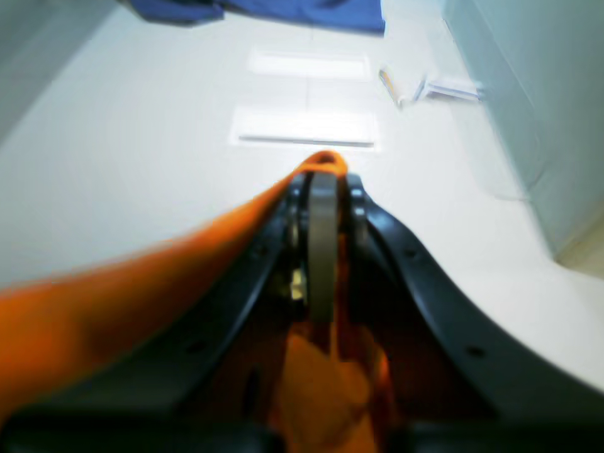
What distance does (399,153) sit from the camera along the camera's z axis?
512mm

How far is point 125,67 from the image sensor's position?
64.4 centimetres

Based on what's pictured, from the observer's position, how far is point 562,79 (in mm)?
395

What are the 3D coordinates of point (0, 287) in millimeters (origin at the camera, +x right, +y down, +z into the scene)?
(-313, 63, 387)

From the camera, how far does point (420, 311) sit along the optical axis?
0.063 m

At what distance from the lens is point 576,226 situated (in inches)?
14.63

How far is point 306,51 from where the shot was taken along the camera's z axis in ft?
2.258

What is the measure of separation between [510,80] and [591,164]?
0.728 ft

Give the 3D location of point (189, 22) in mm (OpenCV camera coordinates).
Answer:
(-235, -434, 756)

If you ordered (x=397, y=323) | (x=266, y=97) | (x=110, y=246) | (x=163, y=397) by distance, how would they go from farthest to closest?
(x=266, y=97)
(x=110, y=246)
(x=397, y=323)
(x=163, y=397)

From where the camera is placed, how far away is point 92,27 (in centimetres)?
73.3

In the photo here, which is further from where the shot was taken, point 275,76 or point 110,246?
point 275,76

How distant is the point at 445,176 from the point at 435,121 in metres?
0.131

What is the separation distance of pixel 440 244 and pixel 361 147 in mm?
195

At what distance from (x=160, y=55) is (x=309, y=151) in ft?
1.243

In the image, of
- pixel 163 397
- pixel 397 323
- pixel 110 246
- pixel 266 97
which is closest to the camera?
pixel 163 397

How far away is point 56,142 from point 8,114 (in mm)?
112

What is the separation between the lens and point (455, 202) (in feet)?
1.485

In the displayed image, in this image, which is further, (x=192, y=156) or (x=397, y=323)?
(x=192, y=156)

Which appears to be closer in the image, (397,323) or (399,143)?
(397,323)

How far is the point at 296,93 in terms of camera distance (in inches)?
23.74

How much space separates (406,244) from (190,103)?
57.7 cm

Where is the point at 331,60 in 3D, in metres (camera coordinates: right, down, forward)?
(0.060, -0.323, 0.670)
